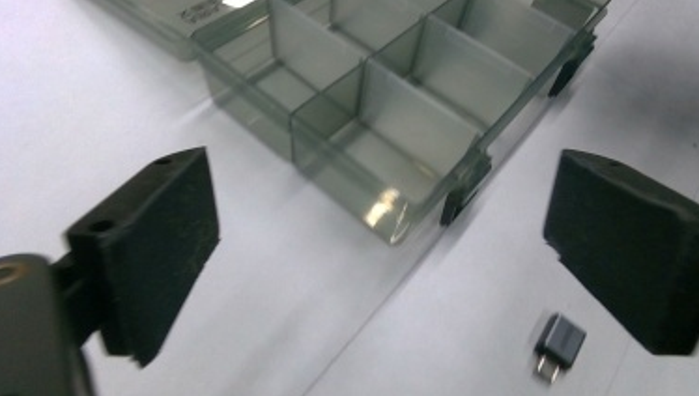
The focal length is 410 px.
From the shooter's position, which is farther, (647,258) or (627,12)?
(627,12)

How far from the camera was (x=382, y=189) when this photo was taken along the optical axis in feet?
0.495

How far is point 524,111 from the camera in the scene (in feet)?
0.777

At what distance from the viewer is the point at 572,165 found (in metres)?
0.084

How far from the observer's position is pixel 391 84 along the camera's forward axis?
0.600ft

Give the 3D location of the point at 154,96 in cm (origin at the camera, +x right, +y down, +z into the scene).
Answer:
(-10.4, -5.4, 21.7)

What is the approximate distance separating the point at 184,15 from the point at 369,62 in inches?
5.38

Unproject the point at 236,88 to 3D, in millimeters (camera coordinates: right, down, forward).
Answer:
(-49, -47, 176)

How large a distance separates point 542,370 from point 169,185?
0.526 feet

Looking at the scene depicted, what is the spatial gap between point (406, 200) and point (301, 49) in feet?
0.367

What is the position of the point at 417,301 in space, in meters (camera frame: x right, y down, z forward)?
(0.029, 0.045, 0.173)

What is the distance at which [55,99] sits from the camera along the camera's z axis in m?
0.209

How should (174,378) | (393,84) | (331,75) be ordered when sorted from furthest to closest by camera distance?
(331,75) → (393,84) → (174,378)

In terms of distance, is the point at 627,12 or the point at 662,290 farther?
the point at 627,12

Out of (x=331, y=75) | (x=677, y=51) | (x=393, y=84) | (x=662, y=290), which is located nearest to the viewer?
(x=662, y=290)

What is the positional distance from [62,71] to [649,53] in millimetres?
369

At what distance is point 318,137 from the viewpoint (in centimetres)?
15.9

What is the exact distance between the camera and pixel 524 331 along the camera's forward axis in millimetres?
171

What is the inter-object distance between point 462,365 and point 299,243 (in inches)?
3.36

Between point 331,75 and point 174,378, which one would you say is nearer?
point 174,378

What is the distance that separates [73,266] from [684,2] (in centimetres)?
43.0

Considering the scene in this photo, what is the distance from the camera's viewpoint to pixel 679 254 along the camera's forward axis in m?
0.061

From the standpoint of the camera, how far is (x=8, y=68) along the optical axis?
21.6cm
